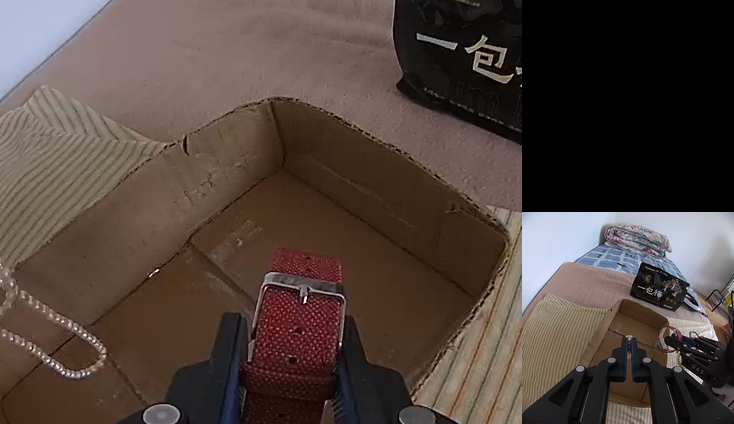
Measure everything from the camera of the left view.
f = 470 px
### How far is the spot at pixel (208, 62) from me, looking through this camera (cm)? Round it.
Approx. 41 centimetres.

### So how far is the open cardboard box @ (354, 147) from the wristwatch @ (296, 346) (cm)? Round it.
Approx. 16 centimetres.

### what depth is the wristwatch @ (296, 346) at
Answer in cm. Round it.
Approx. 10 centimetres.

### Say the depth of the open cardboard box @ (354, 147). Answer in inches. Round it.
Approx. 10 inches.

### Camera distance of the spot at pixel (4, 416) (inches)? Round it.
Approx. 9 inches.

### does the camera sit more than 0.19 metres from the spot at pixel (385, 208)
Yes.

